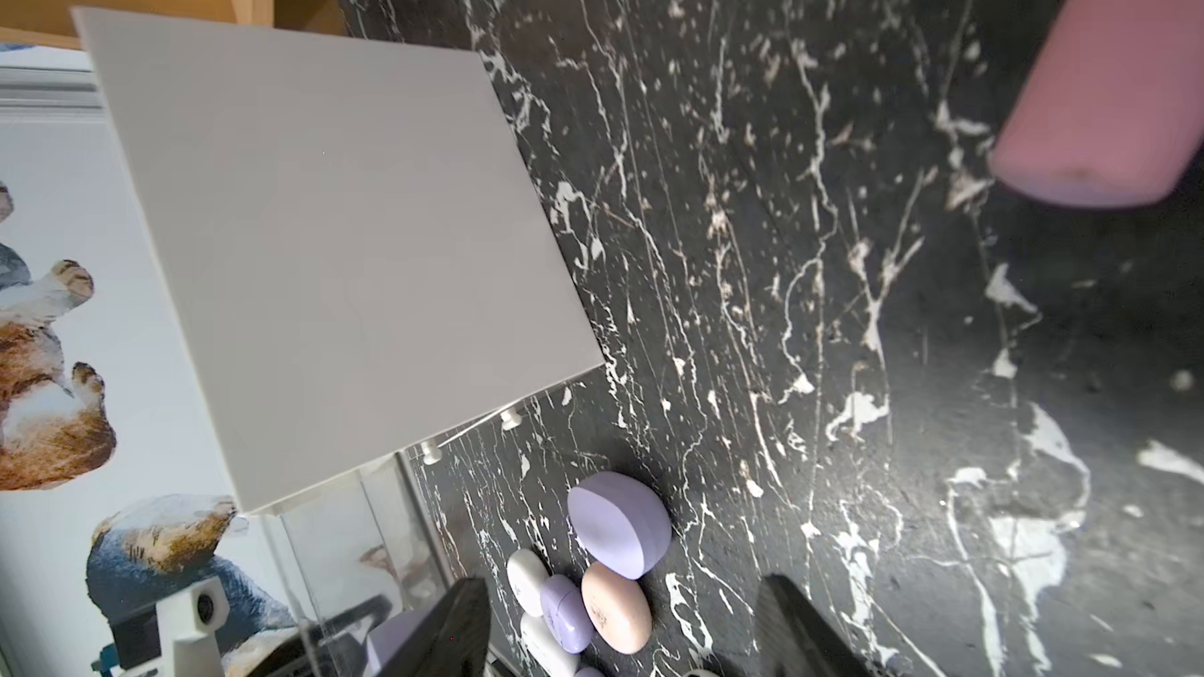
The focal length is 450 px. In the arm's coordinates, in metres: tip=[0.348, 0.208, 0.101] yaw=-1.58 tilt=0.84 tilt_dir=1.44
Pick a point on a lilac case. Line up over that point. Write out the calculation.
Lilac case: pixel (569, 623)
Going straight down, the gripper lands at: (820, 439)
Error right in the picture ≈ -0.138 m
Error up in the picture ≈ -0.196 m
Picture right, in the arm's axes = (cos(yaw), sin(yaw)) = (cos(-1.58), sin(-1.58)) = (-0.009, -1.000)
Picture up, in the arm's axes = (-sin(yaw), cos(yaw)) = (1.000, -0.009)
Move = error right * picture right + error up * picture up = -0.138 * (-0.009, -1.000) + (-0.196) * (1.000, -0.009) = (-0.195, 0.140) m
New position = tip + move = (0.348, 0.208) + (-0.195, 0.140) = (0.153, 0.348) m
Distance to move = sqrt((-0.195)^2 + 0.140^2) = 0.240 m
Lined up already (within 0.02 m)? 0.240 >= 0.02, so no
